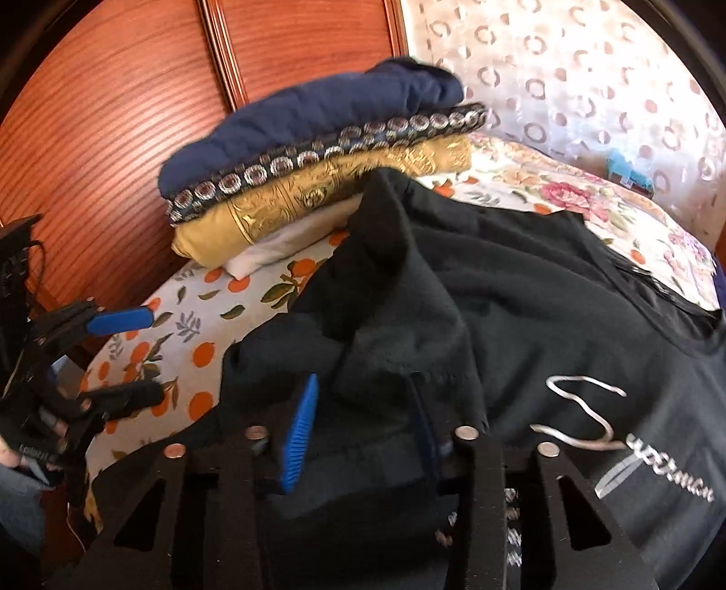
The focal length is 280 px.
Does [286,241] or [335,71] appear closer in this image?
[286,241]

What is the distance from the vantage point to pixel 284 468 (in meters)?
0.065

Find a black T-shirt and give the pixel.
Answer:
[567, 318]

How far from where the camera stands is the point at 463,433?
0.073 metres

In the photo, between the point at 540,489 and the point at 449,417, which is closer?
the point at 540,489

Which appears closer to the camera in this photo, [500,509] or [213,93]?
[500,509]

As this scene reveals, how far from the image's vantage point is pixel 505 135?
4.967ft

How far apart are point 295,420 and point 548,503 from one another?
7.6cm

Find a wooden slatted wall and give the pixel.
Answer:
[136, 114]

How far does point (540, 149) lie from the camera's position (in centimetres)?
139.8

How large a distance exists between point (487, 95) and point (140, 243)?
2034mm

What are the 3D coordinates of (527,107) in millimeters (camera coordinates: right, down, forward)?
(1026, -1266, 1245)

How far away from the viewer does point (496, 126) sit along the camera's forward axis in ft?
4.955

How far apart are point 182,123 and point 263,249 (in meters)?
0.593

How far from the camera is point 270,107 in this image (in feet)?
0.646

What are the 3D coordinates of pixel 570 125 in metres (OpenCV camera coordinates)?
(1.252, -1.116, 1.121)

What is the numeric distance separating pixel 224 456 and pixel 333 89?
0.271 metres

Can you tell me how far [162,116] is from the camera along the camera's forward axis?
42.9cm

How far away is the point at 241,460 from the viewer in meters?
0.061
